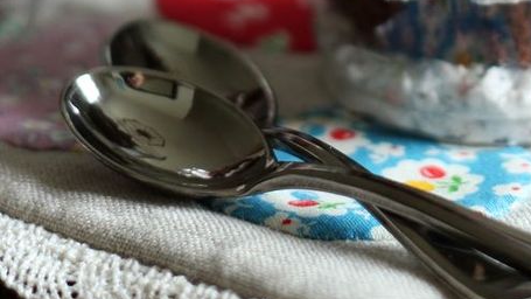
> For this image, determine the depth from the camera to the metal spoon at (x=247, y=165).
35.0 cm
